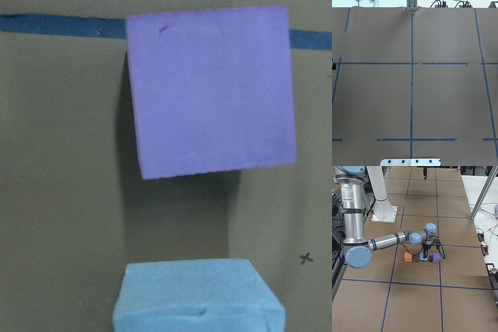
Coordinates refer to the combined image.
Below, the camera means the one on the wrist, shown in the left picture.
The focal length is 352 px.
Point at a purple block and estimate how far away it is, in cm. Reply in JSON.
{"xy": [211, 93], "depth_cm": 12.8}
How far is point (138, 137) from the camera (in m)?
0.129
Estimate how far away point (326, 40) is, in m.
0.192
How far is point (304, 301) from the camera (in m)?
0.206
